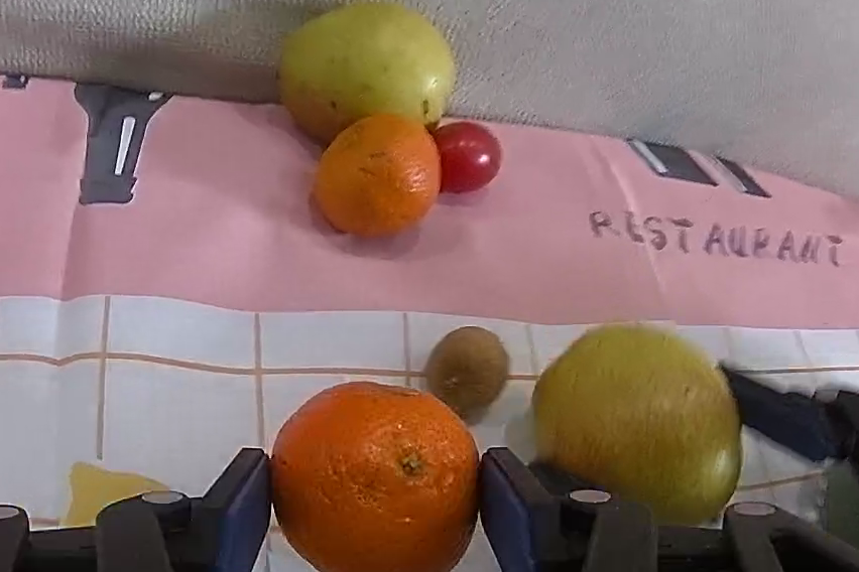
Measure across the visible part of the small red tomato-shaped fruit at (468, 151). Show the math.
Real size ≈ 2.8 cm
Edge pixels: (465, 120), (473, 190)
Size in the image = √((473 − 465)² + (190 − 120)²) = 70 px
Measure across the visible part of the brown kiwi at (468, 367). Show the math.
Real size ≈ 2.5 cm
Edge pixels: (438, 342), (500, 394)
Size in the image = √((500 − 438)² + (394 − 342)²) = 81 px
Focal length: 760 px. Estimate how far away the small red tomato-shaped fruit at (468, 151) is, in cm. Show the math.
Depth = focal length × real size ÷ size in the image = 760 × 2.8 ÷ 70 = 30.4 cm
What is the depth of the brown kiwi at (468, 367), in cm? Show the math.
Depth = focal length × real size ÷ size in the image = 760 × 2.5 ÷ 81 = 23.5 cm
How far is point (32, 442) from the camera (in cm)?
19.7
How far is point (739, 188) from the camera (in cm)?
36.1
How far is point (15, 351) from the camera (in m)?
0.211
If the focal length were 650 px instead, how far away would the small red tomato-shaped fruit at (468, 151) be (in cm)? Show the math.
Depth = focal length × real size ÷ size in the image = 650 × 2.8 ÷ 70 = 26.0 cm
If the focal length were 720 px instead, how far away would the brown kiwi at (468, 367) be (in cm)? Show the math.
Depth = focal length × real size ÷ size in the image = 720 × 2.5 ÷ 81 = 22.2 cm
